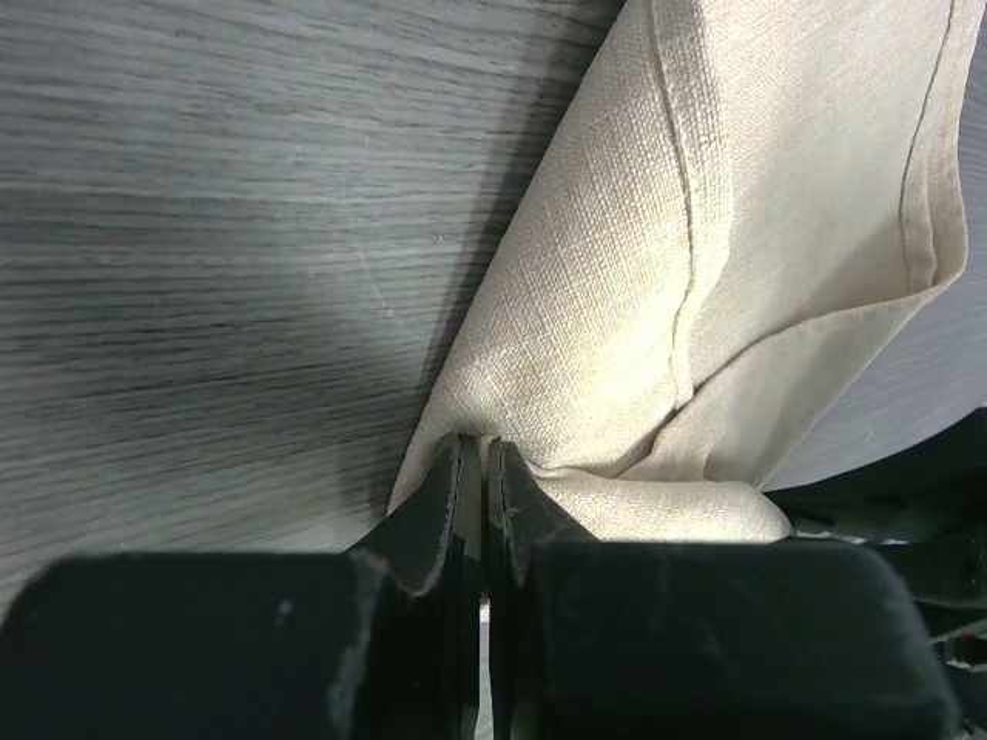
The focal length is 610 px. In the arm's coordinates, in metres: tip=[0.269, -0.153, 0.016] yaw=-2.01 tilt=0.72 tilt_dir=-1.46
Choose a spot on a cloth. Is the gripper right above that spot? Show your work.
Cloth: pixel (787, 107)
Spot straight below the gripper: (467, 435)
Error right in the image ≈ 0.110 m
Error up in the image ≈ 0.071 m
Image right, in the arm's axes = (cos(yaw), sin(yaw)) = (cos(-2.01), sin(-2.01)) = (-0.425, -0.905)
Image up, in the arm's axes = (-sin(yaw), cos(yaw)) = (0.905, -0.425)
Move = error right × image right + error up × image up = 0.110 × (-0.425, -0.905) + 0.071 × (0.905, -0.425) = (0.018, -0.130) m
Goal = tip + move = (0.269, -0.153) + (0.018, -0.130) = (0.287, -0.283) m
Distance to move = √(0.018² + (-0.130)²) = 0.131 m
Lined up (within 0.02 m)? 0.131 ≥ 0.02, so no
